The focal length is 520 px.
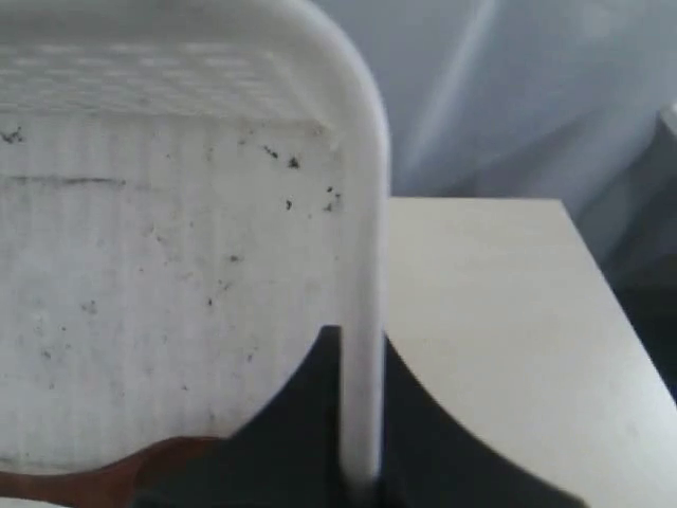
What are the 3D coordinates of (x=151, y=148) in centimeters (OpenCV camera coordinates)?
(-6.7, -3.1, 19.0)

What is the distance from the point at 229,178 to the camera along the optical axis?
19.0 cm

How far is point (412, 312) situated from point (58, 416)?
30.1 cm

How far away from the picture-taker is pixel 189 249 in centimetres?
19.4

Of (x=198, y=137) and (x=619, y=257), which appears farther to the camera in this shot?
(x=619, y=257)

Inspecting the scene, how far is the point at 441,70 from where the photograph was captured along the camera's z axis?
2.256 ft

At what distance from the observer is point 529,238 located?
21.53 inches

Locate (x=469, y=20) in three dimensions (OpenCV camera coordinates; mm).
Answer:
(159, -257, 634)

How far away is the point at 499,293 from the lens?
49.1 cm

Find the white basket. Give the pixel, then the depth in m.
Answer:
(160,266), 0.195 m

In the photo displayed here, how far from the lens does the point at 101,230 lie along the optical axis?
0.195 meters

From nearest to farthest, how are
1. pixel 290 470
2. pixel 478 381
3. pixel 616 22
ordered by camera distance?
pixel 290 470
pixel 478 381
pixel 616 22

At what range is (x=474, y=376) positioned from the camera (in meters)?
0.432

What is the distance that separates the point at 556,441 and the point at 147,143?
0.384 meters

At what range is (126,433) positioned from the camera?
0.202 m

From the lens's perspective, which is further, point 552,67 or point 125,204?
point 552,67

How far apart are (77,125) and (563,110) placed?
0.711 m

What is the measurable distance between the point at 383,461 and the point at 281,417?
0.018m
